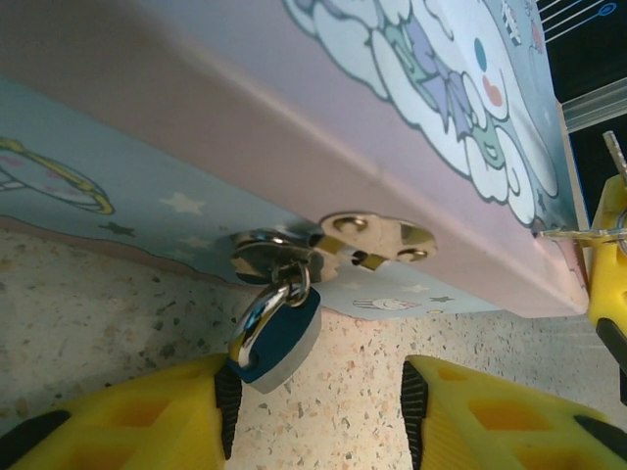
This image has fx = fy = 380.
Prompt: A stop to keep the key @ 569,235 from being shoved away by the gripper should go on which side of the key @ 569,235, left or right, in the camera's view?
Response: right

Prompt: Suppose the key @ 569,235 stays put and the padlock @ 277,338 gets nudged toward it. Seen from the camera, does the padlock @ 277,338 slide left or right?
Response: right

